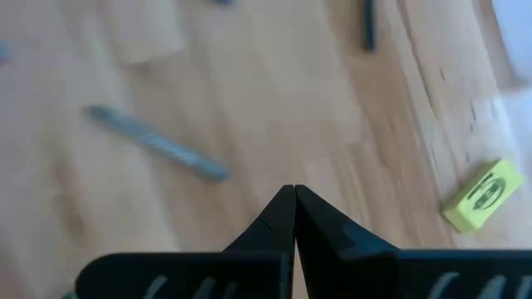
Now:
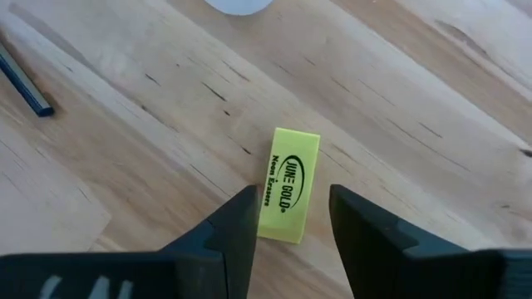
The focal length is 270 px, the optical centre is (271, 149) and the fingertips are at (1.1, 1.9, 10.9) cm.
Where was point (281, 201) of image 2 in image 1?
[477, 202]
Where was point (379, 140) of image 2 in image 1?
out of view
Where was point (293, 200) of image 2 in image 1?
[484, 206]
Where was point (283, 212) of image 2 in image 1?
[473, 209]
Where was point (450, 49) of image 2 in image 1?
out of view
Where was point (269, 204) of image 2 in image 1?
[469, 199]
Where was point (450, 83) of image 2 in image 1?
out of view
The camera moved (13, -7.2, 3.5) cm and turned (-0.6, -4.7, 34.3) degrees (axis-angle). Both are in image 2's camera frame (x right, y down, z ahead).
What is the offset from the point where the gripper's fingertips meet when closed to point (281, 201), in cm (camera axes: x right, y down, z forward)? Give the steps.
Same point in image 1: (477, 202)
Lens distortion: small
Without the rotation = (477, 202) rotated by (0.6, 4.7, -34.3) degrees = (506, 62)
Shift in x = 506 - 281 = 225 px
Pixels from centre = 506 - 271 = 235 px
Depth = (focal length * move right - pixels from centre * move ahead) / shift = (270 * 13 - 235 * 3.5) / 225 = (3510 - 822.5) / 225 = 2687.5 / 225 = 11.9 cm
Right of the camera = (x - centre x) * depth / focal length = (281 - 271) * 11.9 / 270 = 0.4 cm
Down from the camera = (y - centre y) * depth / focal length = (201 - 149) * 11.9 / 270 = 2.3 cm
Offset = (right, down, depth) - fingertips = (0.4, 2.3, 11.9) - (1.1, 1.9, 10.9) = (-0.7, 0.4, 1.0) cm
Between the fingers? maybe
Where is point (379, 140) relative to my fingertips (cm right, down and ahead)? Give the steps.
Same point in image 1: out of view, so can't triangulate
Depth by eye: about 12.1 cm
Right of the camera = (x - centre x) * depth / focal length = (379 - 271) * 12.1 / 270 = 4.8 cm
Down from the camera = (y - centre y) * depth / focal length = (140 - 149) * 12.1 / 270 = -0.4 cm
Offset = (right, down, depth) - fingertips = (4.8, -0.4, 12.1) - (1.1, 1.9, 10.9) = (3.7, -2.3, 1.2) cm
Between the fingers? no
